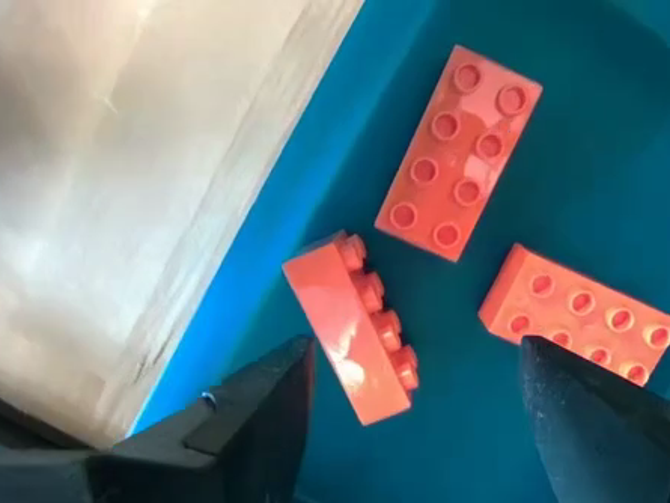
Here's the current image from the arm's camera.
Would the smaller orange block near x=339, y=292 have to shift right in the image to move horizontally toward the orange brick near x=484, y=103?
yes
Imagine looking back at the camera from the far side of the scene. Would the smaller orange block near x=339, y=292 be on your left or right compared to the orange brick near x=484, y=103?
right
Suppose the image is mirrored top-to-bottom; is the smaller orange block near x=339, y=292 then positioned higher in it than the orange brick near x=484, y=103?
yes
